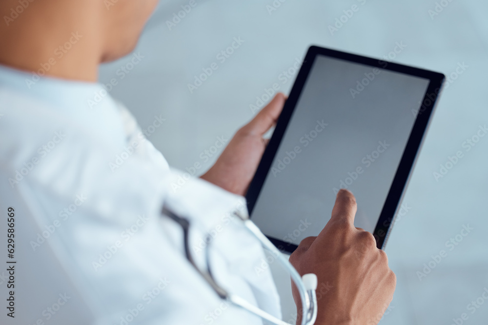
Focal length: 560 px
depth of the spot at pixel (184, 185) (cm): 44.1
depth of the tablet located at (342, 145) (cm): 67.6
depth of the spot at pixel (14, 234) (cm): 46.1
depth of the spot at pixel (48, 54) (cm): 42.9
